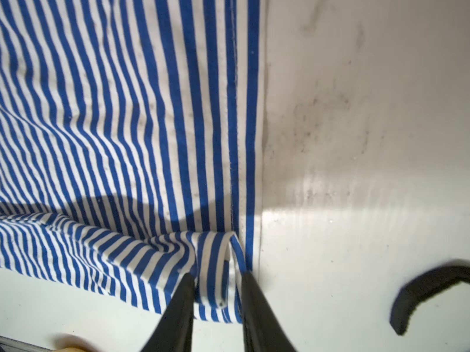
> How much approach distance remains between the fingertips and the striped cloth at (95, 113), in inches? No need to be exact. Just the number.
2
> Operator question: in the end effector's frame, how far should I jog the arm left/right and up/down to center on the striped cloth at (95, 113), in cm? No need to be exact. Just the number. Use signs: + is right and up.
-7, 7
